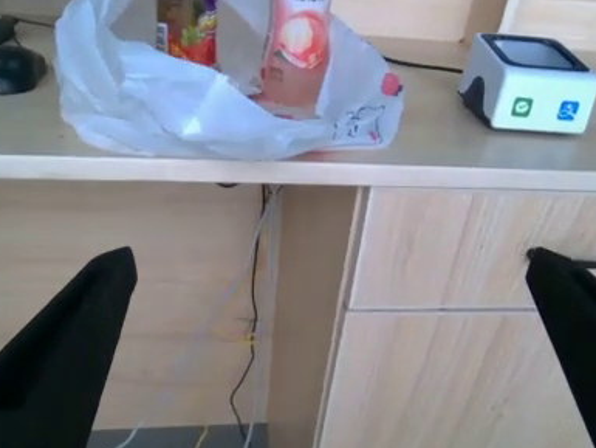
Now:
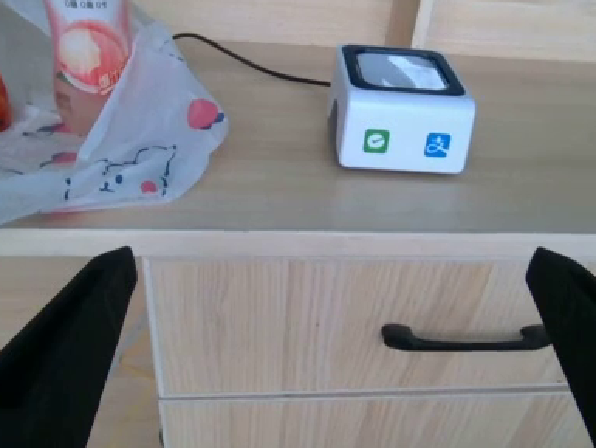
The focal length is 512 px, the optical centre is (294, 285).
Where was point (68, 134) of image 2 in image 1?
[269, 101]
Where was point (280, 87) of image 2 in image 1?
[400, 71]
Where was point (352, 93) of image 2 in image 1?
[506, 69]
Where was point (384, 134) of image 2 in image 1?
[529, 101]
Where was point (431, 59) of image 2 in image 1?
[551, 45]
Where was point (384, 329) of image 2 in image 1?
[529, 251]
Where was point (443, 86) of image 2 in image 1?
[569, 64]
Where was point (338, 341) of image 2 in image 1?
[493, 262]
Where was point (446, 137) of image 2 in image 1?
[575, 104]
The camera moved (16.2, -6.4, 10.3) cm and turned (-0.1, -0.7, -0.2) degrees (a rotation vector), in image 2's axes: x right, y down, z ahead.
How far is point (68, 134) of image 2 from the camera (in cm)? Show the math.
Match in image 1: (269, 101)
Lens distortion: small
With the camera's turn undone = (269, 101) rotated by (0.1, 0.7, 0.2) degrees = (276, 100)
Parallax in x = 276 - 68 = 208 px
Pixels from centre = 276 - 294 = -18 px
Depth = (focal length * move right - pixels from centre * move ahead) / parallax = (512 * 16.2 - (-18) * 10.3) / 208 = (8294.4 - (-185.4)) / 208 = 8479.8 / 208 = 40.8 cm
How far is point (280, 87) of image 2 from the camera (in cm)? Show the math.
Match in image 1: (400, 71)
Lens distortion: small
With the camera's turn undone = (400, 71) rotated by (0.1, 0.7, 0.2) degrees = (407, 70)
Parallax in x = 407 - 280 = 127 px
Pixels from centre = 407 - 294 = 113 px
Depth = (focal length * move right - pixels from centre * move ahead) / parallax = (512 * 16.2 - 113 * 10.3) / 127 = (8294.4 - 1163.9) / 127 = 7130.5 / 127 = 56.1 cm
